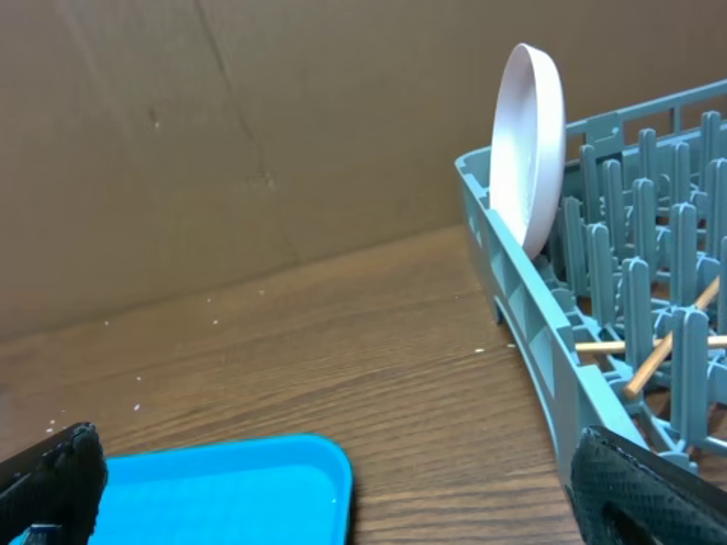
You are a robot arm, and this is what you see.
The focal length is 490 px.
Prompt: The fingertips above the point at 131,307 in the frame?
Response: No.

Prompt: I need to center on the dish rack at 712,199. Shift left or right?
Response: Right, I think.

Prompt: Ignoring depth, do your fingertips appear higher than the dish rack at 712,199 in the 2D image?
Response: No.

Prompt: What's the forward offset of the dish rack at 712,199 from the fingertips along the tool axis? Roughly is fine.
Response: About 12 in, forward only.

